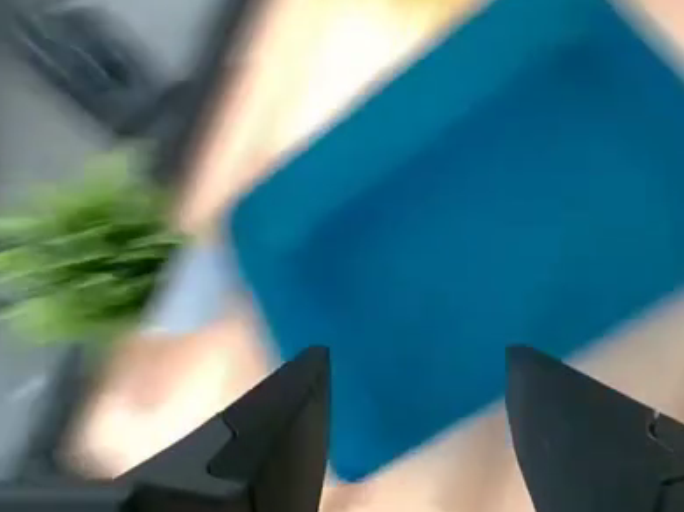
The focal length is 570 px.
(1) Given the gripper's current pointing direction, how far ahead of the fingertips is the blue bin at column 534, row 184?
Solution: approximately 0.249 m
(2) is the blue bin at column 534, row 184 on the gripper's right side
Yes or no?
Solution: yes
